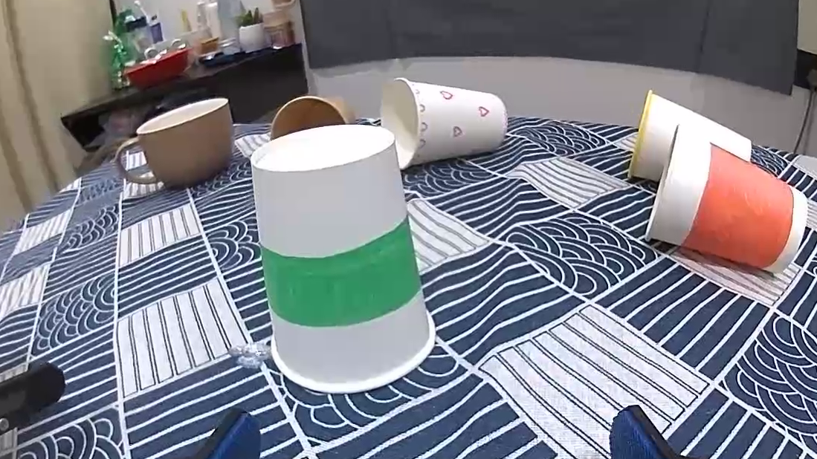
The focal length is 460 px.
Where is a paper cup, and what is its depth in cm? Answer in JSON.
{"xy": [342, 258], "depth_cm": 15.3}
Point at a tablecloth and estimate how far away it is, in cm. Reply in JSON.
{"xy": [580, 388], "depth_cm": 17.5}
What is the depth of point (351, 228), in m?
0.150
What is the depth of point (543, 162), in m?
0.367
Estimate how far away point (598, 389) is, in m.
0.173
